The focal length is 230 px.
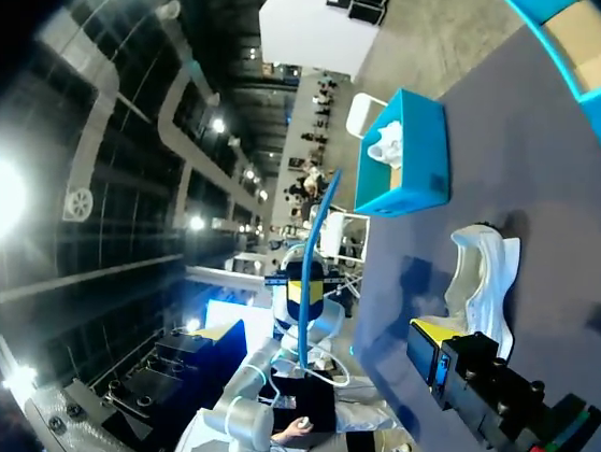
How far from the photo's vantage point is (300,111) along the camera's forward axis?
6.724m

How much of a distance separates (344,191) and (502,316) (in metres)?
4.919

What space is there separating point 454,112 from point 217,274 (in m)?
6.839

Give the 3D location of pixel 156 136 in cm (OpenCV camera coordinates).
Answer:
(-349.3, -216.6, 431.4)

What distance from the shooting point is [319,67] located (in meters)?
5.011

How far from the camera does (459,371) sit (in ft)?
0.172

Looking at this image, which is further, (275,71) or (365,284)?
(275,71)

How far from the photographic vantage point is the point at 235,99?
674.9cm

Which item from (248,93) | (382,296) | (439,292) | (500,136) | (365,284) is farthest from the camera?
(248,93)

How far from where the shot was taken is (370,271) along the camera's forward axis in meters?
0.947

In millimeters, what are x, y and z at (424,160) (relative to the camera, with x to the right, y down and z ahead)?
(288, -160, 465)

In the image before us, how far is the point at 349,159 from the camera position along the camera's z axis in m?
4.928

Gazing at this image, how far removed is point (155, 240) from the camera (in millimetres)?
4998

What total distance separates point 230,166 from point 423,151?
25.203 ft

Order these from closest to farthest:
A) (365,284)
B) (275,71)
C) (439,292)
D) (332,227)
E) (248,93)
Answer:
1. (439,292)
2. (365,284)
3. (332,227)
4. (275,71)
5. (248,93)

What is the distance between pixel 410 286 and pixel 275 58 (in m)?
6.462

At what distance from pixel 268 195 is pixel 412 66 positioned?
5912 millimetres

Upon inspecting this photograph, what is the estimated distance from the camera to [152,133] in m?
4.157

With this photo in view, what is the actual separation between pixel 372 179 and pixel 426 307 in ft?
1.696

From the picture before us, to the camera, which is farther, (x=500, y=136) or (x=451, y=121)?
(x=451, y=121)

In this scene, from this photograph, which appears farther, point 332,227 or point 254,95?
point 254,95

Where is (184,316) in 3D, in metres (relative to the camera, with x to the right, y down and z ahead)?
(-3.718, 2.727, 6.016)

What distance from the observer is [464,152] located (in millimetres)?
407
